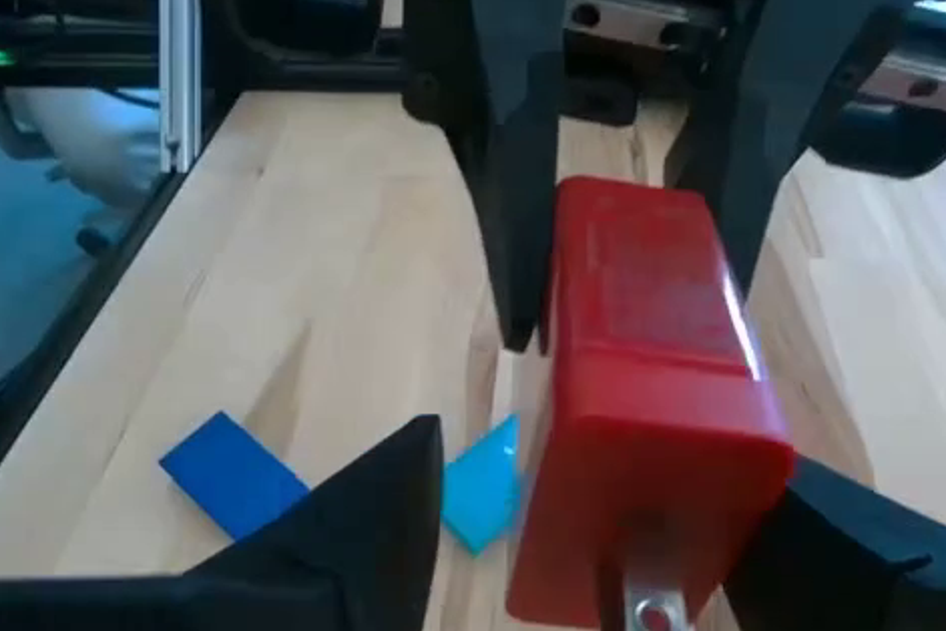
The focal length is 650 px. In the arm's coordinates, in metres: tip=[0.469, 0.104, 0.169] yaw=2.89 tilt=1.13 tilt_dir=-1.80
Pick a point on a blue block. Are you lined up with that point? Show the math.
Blue block: at (238, 483)
Spot straight below the gripper: (581, 436)
Offset right in the picture ≈ -0.139 m
Offset up in the picture ≈ 0.081 m (measured in the arm's xy plane; from this camera angle, the point appears below the landing spot)
Picture right, in the arm's axes = (cos(yaw), sin(yaw)) = (cos(2.89), sin(2.89)) = (-0.969, 0.249)
Picture up, in the arm's axes = (-sin(yaw), cos(yaw)) = (-0.249, -0.969)
Move = offset right × picture right + offset up × picture up = -0.139 × (-0.969, 0.249) + 0.081 × (-0.249, -0.969) = (0.115, -0.113) m
Target = tip + move = (0.469, 0.104) + (0.115, -0.113) = (0.584, -0.009) m
Distance to move = √(0.115² + (-0.113)²) = 0.161 m
Lined up (within 0.02 m)? 0.161 ≥ 0.02, so no
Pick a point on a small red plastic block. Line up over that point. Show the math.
Small red plastic block: at (667, 453)
Spot straight below the gripper: (581, 436)
Offset right in the picture ≈ 0.008 m
Offset up in the picture ≈ -0.023 m
Picture right, in the arm's axes = (cos(yaw), sin(yaw)) = (cos(2.89), sin(2.89)) = (-0.969, 0.249)
Picture up, in the arm's axes = (-sin(yaw), cos(yaw)) = (-0.249, -0.969)
Move = offset right × picture right + offset up × picture up = 0.008 × (-0.969, 0.249) + (-0.023) × (-0.249, -0.969) = (-0.002, 0.024) m
Target = tip + move = (0.469, 0.104) + (-0.002, 0.024) = (0.467, 0.128) m
Distance to move = √((-0.002)² + 0.024²) = 0.024 m
Lined up before the move (within 0.02 m)? 0.024 ≥ 0.02, so no
